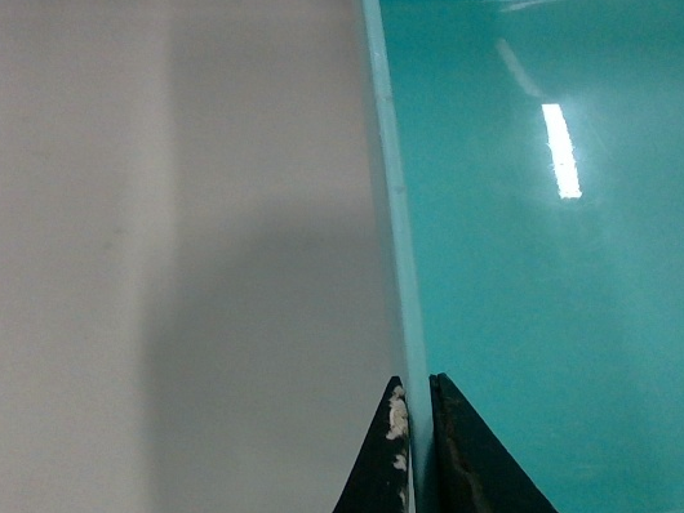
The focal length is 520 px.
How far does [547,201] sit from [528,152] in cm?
2.2

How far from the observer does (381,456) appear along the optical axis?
7.3 centimetres

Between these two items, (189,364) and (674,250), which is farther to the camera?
(189,364)

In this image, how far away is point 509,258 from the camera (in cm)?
19.5

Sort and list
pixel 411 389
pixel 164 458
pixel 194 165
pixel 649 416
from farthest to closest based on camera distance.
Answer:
pixel 194 165
pixel 164 458
pixel 649 416
pixel 411 389

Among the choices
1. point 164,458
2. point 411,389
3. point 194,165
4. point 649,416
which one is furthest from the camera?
point 194,165

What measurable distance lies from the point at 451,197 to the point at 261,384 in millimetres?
138

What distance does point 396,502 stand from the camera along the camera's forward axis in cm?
6.6

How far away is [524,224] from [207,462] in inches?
7.12

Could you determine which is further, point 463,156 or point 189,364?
point 189,364

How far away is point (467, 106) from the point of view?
213 millimetres

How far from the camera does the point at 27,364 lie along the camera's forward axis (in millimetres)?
266

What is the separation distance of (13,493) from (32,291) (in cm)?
10.1

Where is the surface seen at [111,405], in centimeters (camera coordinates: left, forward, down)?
(11.3, 25.9, 7.3)

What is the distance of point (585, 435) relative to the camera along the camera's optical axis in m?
0.175

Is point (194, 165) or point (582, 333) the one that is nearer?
point (582, 333)

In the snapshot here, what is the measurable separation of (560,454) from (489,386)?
0.110 feet

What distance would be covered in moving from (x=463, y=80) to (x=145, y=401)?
0.211 m

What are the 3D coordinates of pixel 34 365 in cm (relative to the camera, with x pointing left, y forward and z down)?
(15.3, 26.6, 5.5)

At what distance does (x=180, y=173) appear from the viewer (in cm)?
31.9

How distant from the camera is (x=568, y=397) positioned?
179 millimetres

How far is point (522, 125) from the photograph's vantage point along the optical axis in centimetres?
21.1

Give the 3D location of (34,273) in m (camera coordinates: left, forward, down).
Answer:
(0.165, 0.289, 0.010)
